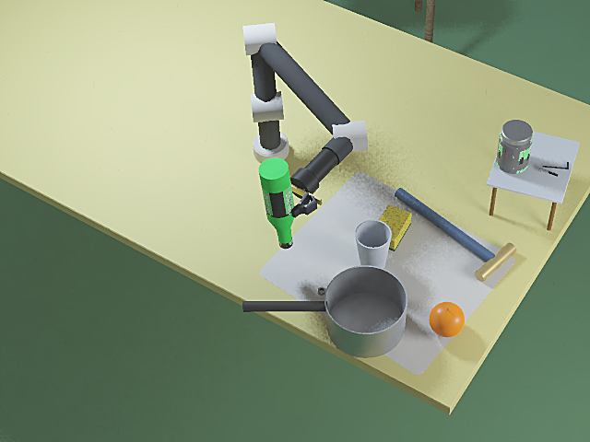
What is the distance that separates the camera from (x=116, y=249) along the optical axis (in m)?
3.523

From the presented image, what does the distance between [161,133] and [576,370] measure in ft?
4.476

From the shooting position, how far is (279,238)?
2.376 meters

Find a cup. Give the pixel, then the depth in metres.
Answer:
[372, 242], 2.453 metres

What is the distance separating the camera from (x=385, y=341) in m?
2.279

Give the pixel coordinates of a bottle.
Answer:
[277,198]

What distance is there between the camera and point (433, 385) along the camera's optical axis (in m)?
2.269

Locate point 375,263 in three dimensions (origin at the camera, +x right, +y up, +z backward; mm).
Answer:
(173, -92, -2413)

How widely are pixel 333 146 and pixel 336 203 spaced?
221 millimetres

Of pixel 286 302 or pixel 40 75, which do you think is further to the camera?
pixel 40 75

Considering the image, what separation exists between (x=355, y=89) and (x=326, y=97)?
0.369m

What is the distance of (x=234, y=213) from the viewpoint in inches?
101.21

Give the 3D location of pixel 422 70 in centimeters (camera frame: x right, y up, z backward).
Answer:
(32.2, 38.0, -283.0)

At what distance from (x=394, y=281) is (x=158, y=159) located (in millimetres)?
692

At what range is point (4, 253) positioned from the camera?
353.2 cm

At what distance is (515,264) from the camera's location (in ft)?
8.022

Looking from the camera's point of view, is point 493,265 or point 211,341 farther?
point 211,341

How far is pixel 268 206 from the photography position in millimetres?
2285

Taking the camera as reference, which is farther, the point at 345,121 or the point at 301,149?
the point at 301,149
